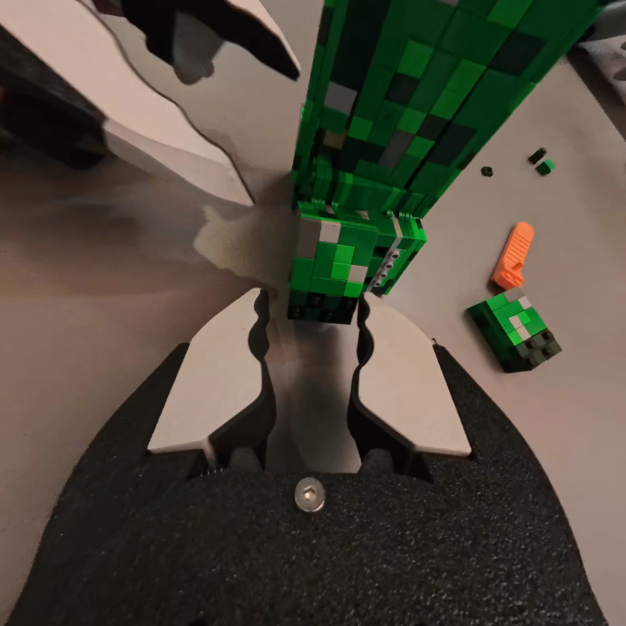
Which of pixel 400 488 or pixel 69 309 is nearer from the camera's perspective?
pixel 400 488

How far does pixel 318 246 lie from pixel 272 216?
0.277 feet

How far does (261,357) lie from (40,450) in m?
0.108

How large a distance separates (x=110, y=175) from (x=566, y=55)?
0.535 meters

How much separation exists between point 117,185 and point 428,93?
0.179 metres

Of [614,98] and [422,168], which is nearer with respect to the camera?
[422,168]

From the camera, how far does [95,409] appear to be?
0.125 metres

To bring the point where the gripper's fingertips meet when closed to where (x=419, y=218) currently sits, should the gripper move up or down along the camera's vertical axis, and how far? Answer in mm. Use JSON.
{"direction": "up", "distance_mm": 39}

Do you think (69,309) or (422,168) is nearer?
(422,168)

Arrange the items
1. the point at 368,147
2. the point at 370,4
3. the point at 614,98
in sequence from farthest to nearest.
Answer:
the point at 614,98
the point at 368,147
the point at 370,4

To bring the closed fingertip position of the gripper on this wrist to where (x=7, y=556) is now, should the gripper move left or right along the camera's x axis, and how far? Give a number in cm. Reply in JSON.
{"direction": "left", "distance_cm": 12.2}

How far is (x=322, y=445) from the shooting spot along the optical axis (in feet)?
0.457

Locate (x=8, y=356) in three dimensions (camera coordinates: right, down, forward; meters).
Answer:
(-0.145, 0.021, 0.125)

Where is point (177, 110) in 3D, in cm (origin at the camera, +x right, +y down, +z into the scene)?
(-5.2, -7.8, 10.1)

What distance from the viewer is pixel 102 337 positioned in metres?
0.136

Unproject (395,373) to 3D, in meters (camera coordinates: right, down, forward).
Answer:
(0.025, 0.019, 0.080)

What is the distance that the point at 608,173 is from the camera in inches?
10.55

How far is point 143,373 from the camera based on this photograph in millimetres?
134

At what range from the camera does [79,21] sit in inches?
3.36

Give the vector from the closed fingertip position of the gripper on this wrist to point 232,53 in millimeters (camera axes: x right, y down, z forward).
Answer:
(-68, -208, 78)

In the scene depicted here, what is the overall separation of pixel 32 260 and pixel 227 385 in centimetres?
15.0

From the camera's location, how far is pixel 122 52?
93 mm

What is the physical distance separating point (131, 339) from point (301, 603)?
0.459 ft

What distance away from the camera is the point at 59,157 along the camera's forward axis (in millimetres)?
111

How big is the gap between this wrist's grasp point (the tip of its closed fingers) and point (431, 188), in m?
0.074

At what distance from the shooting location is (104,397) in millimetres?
128

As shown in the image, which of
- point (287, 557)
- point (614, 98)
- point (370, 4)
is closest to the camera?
point (287, 557)
